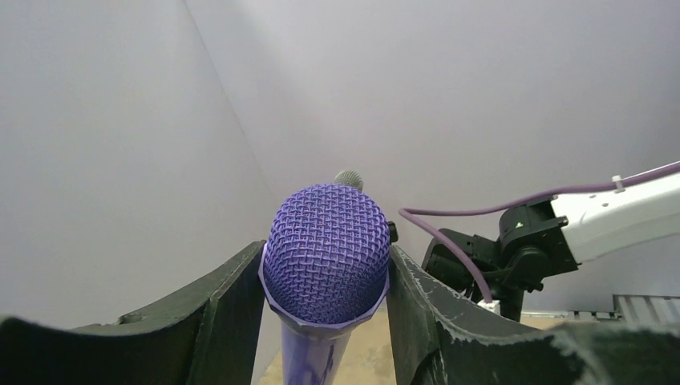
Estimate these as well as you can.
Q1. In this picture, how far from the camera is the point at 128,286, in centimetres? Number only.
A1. 60.1

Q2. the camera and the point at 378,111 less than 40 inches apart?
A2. Yes.

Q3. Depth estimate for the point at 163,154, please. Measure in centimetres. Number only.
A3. 68.6

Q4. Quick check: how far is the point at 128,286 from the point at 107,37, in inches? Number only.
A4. 17.6

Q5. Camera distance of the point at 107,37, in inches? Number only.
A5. 24.2

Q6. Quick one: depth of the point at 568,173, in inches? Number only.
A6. 24.7

